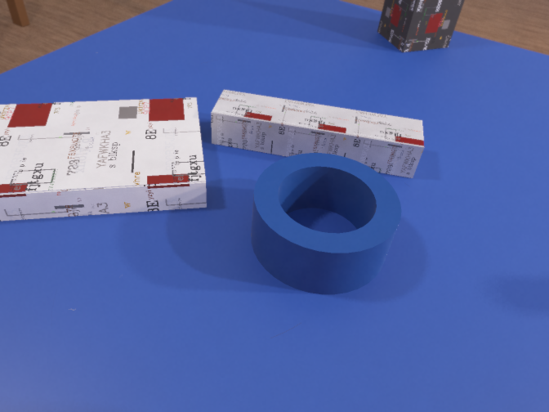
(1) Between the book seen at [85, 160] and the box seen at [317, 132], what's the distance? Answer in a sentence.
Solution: The book seen at [85, 160] and the box seen at [317, 132] are 21.5 cm apart.
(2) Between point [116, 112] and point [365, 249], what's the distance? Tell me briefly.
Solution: Point [116, 112] and point [365, 249] are 28.6 cm apart.
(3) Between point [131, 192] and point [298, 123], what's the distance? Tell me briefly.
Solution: Point [131, 192] and point [298, 123] are 17.3 cm apart.
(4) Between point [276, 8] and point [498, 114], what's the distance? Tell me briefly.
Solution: Point [276, 8] and point [498, 114] are 39.4 cm apart.
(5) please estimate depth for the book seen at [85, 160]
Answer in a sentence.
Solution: Measured from the camera, the book seen at [85, 160] is 39.6 cm away.
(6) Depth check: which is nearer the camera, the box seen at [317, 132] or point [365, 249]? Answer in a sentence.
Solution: The box seen at [317, 132] and point [365, 249] differ in depth, and the closer of them is point [365, 249].
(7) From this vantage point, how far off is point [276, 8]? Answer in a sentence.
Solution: By my estimate, point [276, 8] is 76.2 cm from the camera.
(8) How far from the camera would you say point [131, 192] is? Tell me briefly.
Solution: The z-distance from the camera to point [131, 192] is 38.2 cm.
